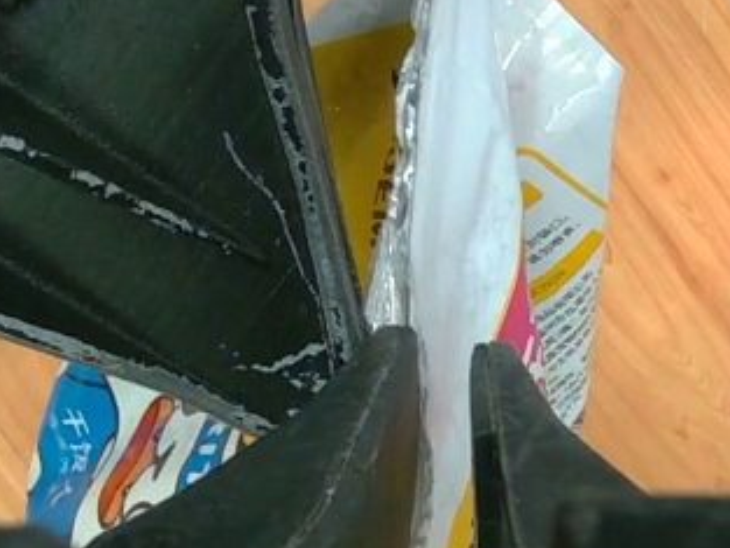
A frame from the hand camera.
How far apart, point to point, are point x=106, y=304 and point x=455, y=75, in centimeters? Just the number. 7.1
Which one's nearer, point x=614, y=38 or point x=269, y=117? point x=269, y=117
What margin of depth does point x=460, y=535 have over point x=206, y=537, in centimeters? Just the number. 9.6
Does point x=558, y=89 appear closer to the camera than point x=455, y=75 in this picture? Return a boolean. false
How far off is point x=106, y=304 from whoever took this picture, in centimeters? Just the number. 14.0
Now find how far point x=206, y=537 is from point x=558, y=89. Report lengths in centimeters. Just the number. 16.3
